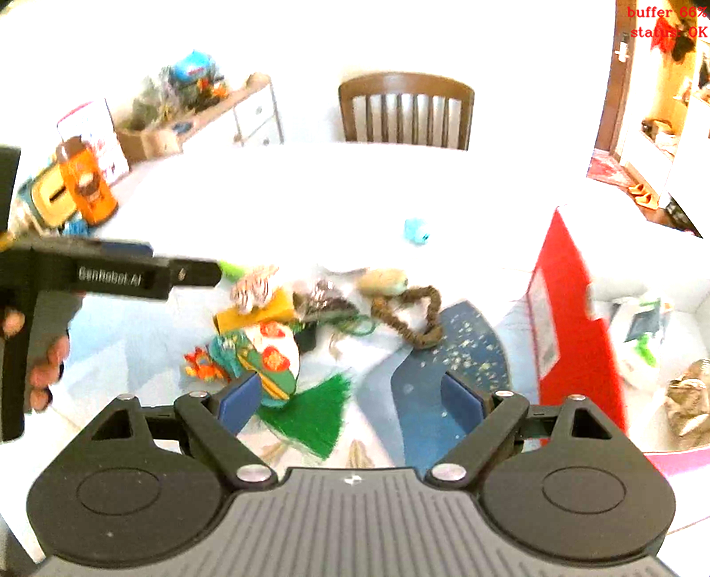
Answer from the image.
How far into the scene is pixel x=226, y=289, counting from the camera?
~355 mm
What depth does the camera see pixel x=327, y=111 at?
~1147 mm
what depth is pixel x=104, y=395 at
~269 mm
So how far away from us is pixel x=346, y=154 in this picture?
~549 mm
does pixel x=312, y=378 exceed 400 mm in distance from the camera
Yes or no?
no
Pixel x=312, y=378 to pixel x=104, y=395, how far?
~232 mm
